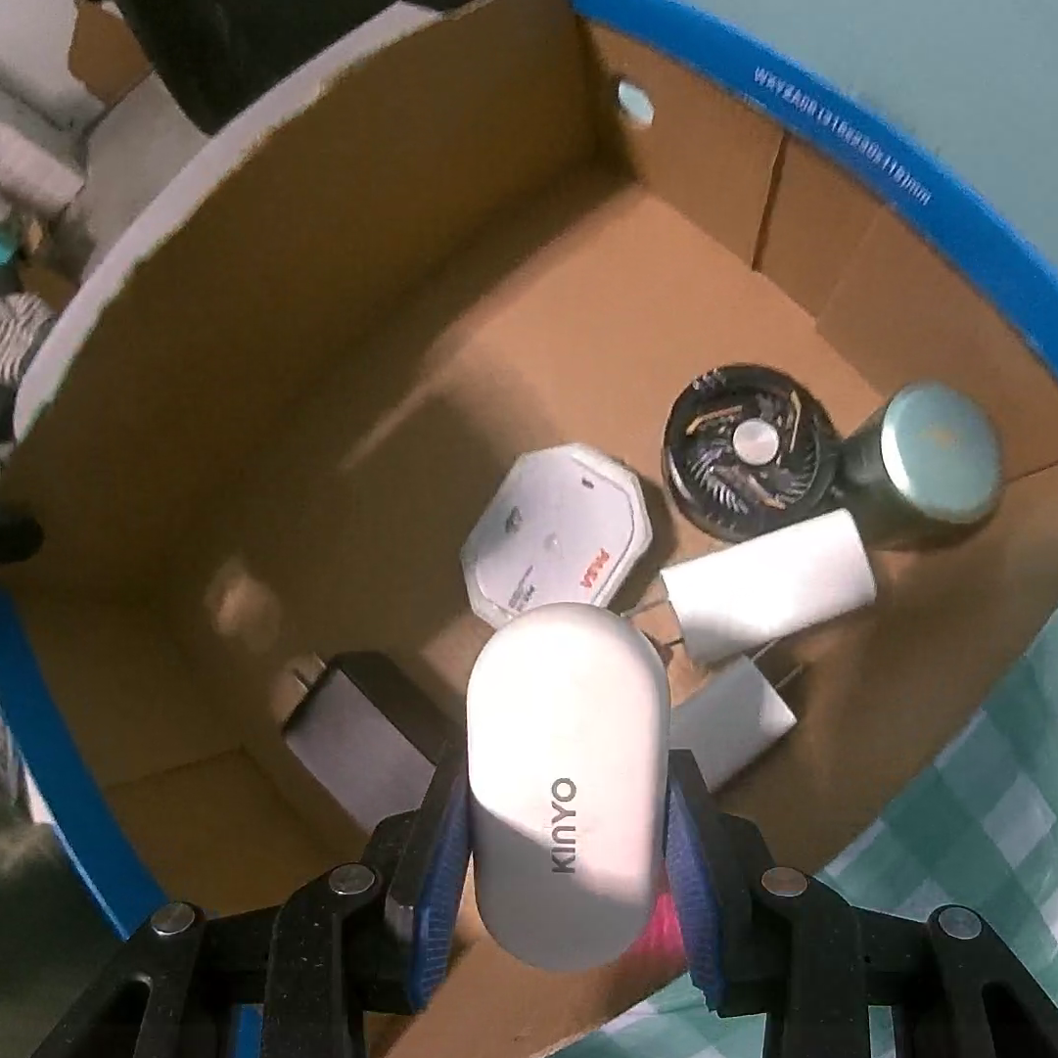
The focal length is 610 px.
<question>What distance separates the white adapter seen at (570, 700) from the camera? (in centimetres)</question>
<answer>9.6 centimetres</answer>
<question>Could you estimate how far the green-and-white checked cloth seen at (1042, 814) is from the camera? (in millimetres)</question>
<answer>184 millimetres</answer>
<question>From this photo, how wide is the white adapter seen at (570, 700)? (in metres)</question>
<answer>0.033 metres</answer>
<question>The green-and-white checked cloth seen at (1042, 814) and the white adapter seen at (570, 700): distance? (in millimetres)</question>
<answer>228 millimetres</answer>
